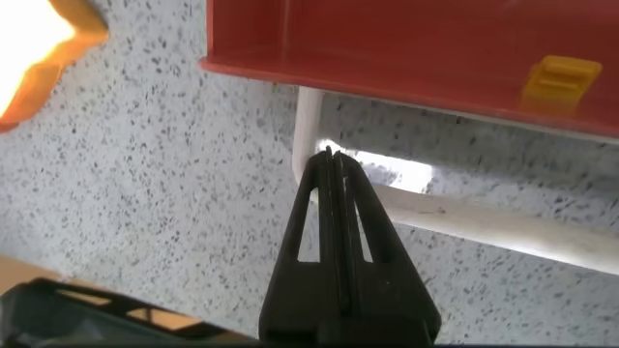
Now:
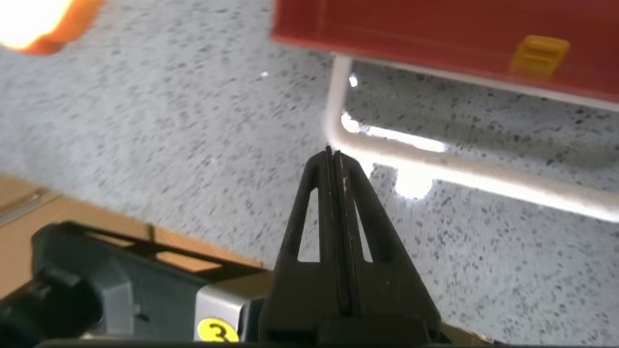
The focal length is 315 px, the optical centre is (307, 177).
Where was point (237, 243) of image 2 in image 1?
[213, 315]
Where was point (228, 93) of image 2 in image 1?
[193, 173]
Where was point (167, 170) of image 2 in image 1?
[136, 244]
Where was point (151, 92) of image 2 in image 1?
[113, 169]
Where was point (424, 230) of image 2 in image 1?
hidden
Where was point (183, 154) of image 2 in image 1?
[151, 229]
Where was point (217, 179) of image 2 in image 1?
[188, 254]
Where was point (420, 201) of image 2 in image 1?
hidden
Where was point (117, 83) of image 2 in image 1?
[77, 160]
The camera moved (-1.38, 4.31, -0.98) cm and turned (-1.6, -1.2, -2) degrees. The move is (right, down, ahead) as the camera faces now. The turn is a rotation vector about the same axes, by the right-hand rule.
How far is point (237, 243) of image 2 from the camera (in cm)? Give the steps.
In image 1: (213, 315)
Lens distortion: small
Without the rotation = (213, 315) rotated by (1.6, 1.2, 2) degrees = (217, 301)
Shift in y = 301 - 243 = 58 px
Pixels from centre = 301 - 177 = 124 px
Depth = (focal length * move down - pixels from centre * move ahead) / shift = (315 * 4.31 - 124 * (-0.98)) / 58 = (1357.65 - (-121.52)) / 58 = 1479.17 / 58 = 25.5 cm
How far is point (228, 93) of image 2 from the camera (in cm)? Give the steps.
In image 1: (193, 173)
Lens distortion: small
Without the rotation = (193, 173) rotated by (1.6, 1.2, 2) degrees = (201, 160)
Shift in y = 160 - 93 = 67 px
Pixels from centre = 160 - 177 = -17 px
Depth = (focal length * move down - pixels from centre * move ahead) / shift = (315 * 4.31 - (-17) * (-0.98)) / 67 = (1357.65 - 16.66) / 67 = 1340.99 / 67 = 20.0 cm
